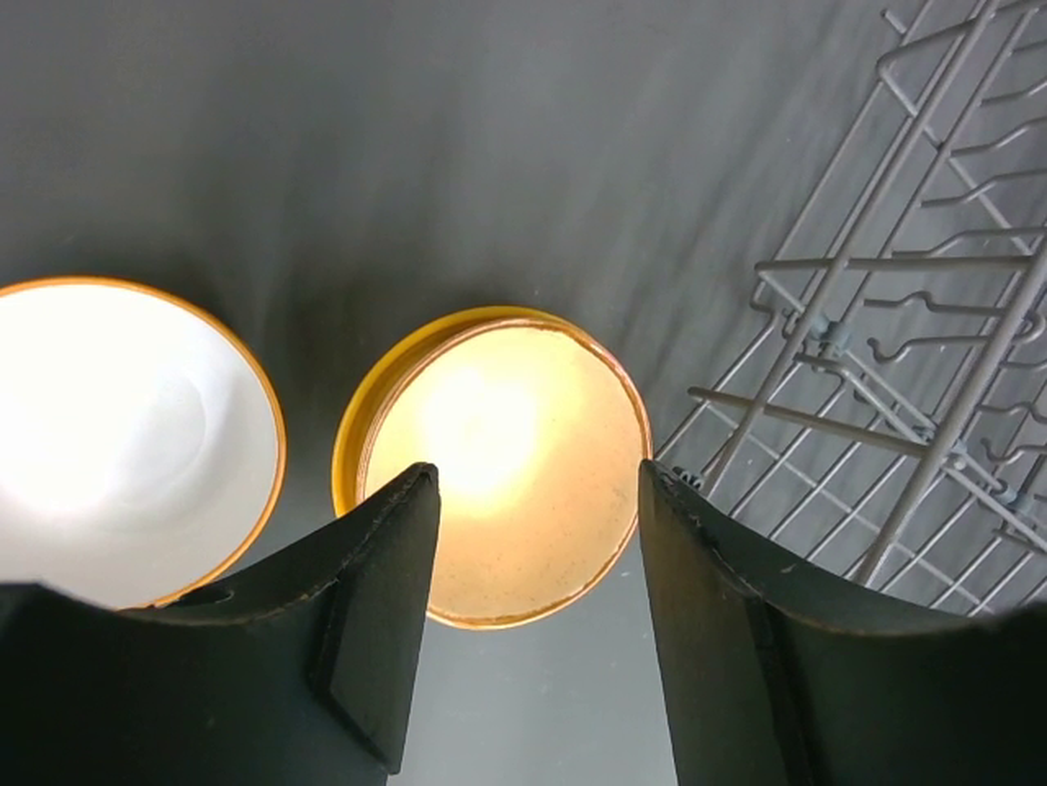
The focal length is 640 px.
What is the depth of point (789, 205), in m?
0.331
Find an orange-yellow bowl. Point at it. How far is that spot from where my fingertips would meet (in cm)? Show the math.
Where the fingertips would meet: pixel (535, 476), depth ≈ 14.9 cm
Orange-yellow bowl: pixel (499, 467), depth ≈ 28.3 cm
Ahead = object depth − fingertip depth = 28.3 − 14.9 = 13.4 cm
Right of the fingertips ≈ -1.5 cm
Down from the fingertips ≈ 1.3 cm
Distance = √(ahead² + right² + down²) = √(13.4² + (-1.5)² + 1.3²) = 13.5 cm
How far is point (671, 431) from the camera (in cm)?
33.1
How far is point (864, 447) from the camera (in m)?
0.375
